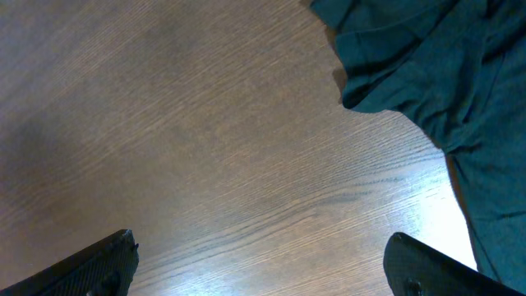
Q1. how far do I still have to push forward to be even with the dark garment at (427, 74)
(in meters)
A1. About 0.178 m, forward only.

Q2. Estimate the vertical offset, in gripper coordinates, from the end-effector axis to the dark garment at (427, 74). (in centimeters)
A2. It's 3.1 cm up.

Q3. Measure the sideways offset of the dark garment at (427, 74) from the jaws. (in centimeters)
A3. Probably 15.2 cm to the right.

